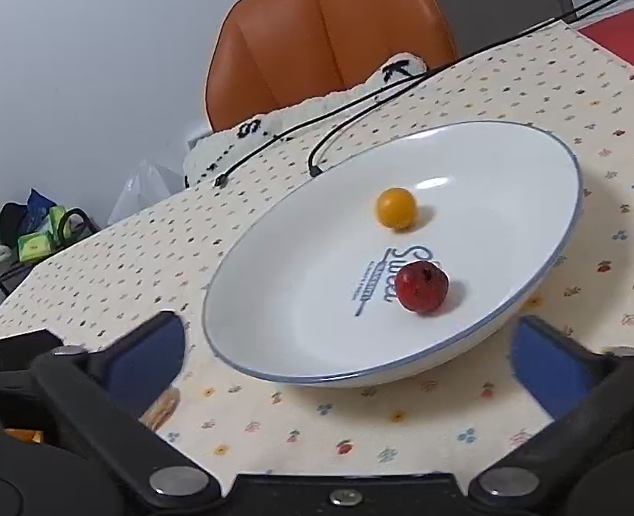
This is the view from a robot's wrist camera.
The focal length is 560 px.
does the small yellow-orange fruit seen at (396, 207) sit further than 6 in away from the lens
Yes.
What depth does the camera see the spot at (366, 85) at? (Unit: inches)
32.7 in.
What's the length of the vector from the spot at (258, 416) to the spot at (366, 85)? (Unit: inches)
26.1 in.
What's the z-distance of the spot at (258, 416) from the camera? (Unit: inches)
10.5 in.
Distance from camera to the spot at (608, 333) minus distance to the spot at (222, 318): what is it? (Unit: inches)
-3.5 in.
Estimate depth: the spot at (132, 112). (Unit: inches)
70.8 in.
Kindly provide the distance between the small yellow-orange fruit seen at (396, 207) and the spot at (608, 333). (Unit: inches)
5.9 in.
